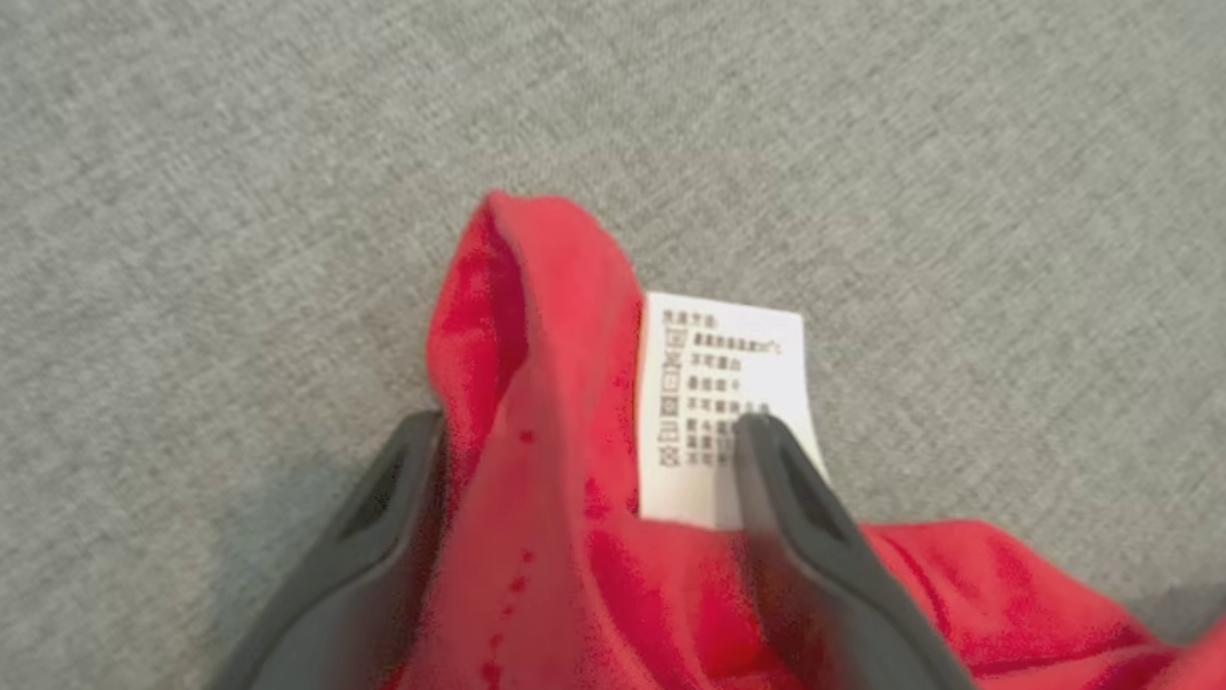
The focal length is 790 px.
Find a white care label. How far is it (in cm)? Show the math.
Pixel: (723, 374)
Edges: (729, 304), (729, 527)
Span in the image = 527 - 304 = 223 px
Physical span ≈ 3.1 cm
Depth = focal length · physical span / span in the image = 790 · 3.1 / 223 = 11.0 cm
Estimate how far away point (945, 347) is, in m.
0.120
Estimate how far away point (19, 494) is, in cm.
8.8
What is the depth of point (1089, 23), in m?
0.143
